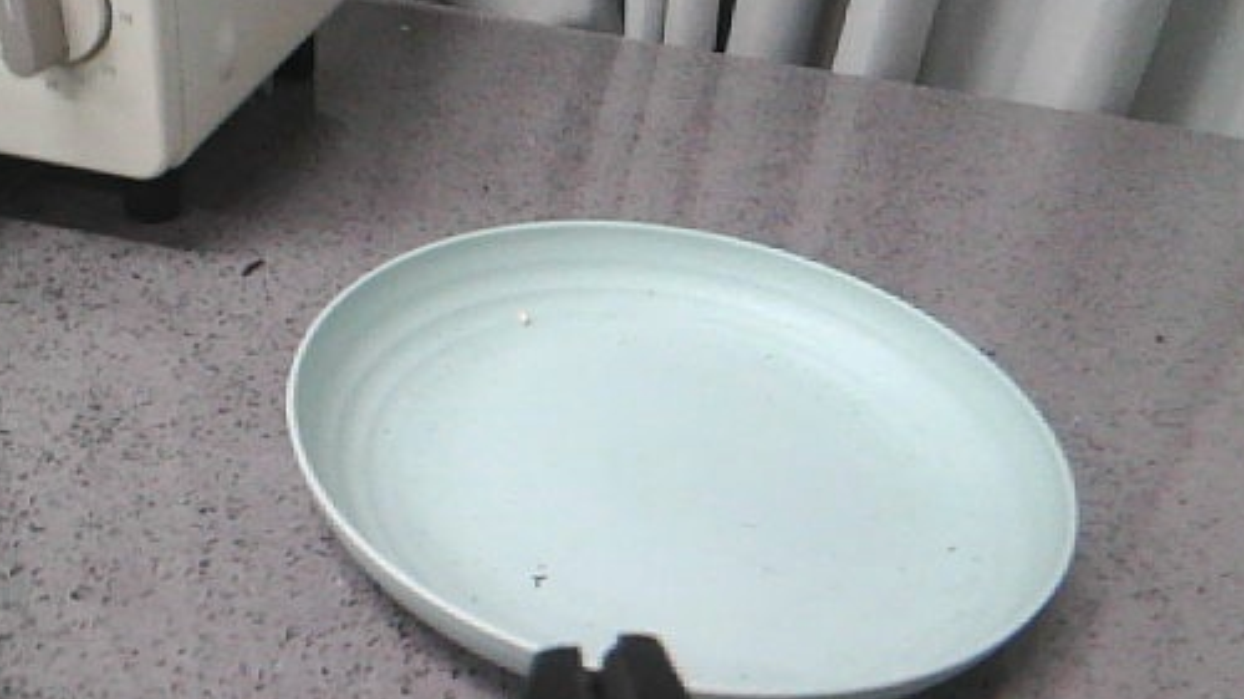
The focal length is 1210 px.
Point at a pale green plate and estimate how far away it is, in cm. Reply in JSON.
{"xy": [583, 434], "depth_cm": 33.9}
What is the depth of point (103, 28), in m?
0.347
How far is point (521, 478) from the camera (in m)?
0.319
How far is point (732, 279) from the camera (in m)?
0.399
